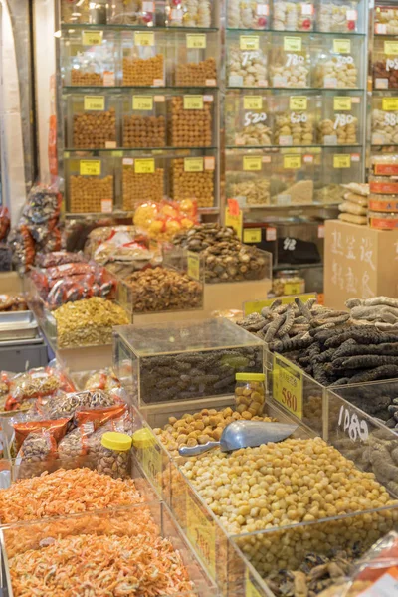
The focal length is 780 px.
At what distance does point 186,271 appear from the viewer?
3975 millimetres

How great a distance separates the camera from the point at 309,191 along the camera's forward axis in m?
6.05

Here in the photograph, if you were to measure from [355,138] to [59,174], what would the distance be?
2.35 meters

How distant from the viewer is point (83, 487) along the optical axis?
2.06 m

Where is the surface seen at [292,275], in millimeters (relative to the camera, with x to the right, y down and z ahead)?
(716, -180, 6012)

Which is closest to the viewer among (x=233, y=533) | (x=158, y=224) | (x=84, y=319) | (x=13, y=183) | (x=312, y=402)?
(x=233, y=533)

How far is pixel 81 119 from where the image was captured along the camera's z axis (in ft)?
17.8

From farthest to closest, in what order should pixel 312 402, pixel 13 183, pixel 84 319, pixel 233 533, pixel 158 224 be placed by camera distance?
pixel 13 183
pixel 158 224
pixel 84 319
pixel 312 402
pixel 233 533

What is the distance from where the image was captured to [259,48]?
19.1 feet

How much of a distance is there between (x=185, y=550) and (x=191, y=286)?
2100mm

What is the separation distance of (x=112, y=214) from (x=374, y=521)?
14.1ft

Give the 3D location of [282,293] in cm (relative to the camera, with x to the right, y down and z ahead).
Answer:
(63, -4, 589)

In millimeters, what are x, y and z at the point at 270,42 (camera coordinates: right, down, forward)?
(533, -1921, 5859)

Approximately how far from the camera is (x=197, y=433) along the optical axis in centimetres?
206

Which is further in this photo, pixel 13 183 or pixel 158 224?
pixel 13 183

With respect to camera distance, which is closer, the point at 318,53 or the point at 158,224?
the point at 158,224

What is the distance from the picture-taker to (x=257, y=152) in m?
5.91

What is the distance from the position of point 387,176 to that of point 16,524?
2803 mm

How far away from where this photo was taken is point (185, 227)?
462 centimetres

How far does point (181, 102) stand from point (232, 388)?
3.73 metres

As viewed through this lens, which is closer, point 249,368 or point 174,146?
point 249,368

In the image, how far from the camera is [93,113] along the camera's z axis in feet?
18.0

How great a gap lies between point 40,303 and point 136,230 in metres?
0.81
